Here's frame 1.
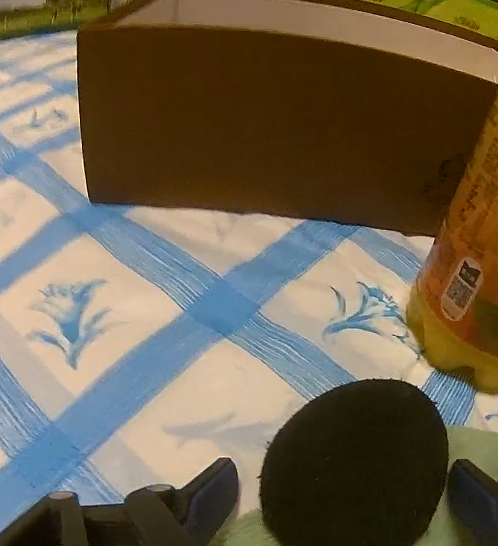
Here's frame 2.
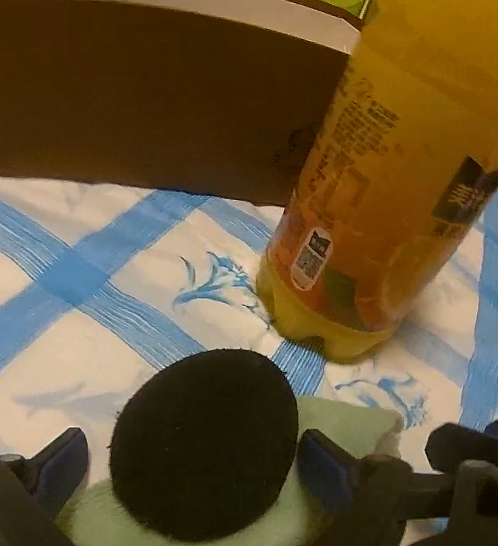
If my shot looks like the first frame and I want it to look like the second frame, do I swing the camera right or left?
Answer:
Right
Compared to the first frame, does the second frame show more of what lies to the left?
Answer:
No
